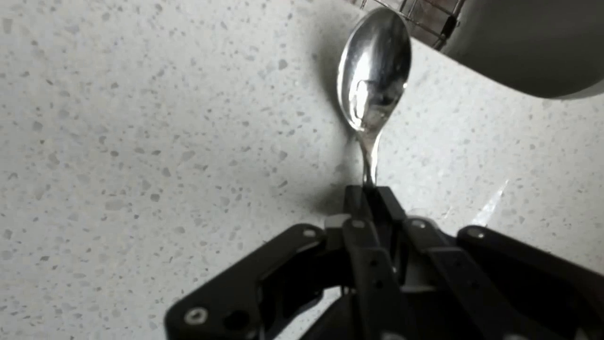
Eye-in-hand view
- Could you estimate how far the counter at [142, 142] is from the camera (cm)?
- 14 centimeters, roughly.
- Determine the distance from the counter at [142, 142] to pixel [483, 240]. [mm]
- Close to 135 millimeters.
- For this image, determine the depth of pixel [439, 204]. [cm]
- It's 18 centimeters away.
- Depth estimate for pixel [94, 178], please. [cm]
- I'd say 14 centimeters.
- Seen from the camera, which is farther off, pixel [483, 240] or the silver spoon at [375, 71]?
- That's the silver spoon at [375, 71].
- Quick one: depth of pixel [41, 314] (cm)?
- Close to 15 centimeters.
